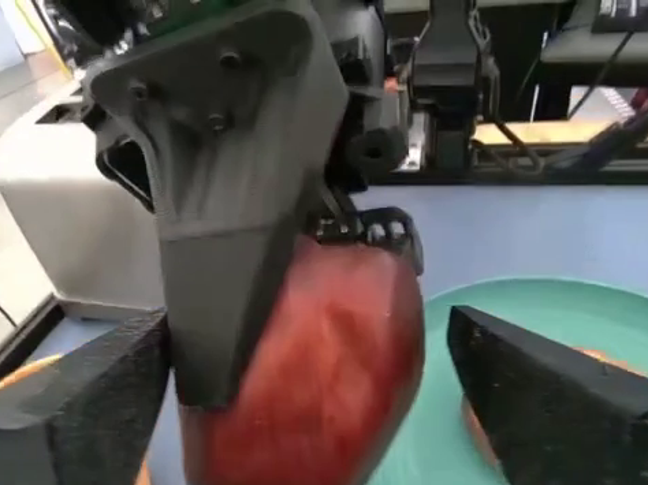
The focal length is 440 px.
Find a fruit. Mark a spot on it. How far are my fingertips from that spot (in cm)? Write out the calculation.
Where the fingertips would meet: pixel (322, 327), depth ~ 11.0 cm
Fruit: pixel (311, 362), depth ~ 9.1 cm
Ahead = object depth - fingertip depth = 9.1 - 11.0 = -1.9 cm
Right of the fingertips ~ -0.4 cm
Down from the fingertips ~ 0.4 cm
Straight-line distance = sqrt(ahead**2 + right**2 + down**2) = sqrt((-1.9)**2 + (-0.4)**2 + 0.4**2) = 2.0 cm
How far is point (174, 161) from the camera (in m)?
0.11
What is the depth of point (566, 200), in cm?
47.4
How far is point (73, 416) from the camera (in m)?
0.06
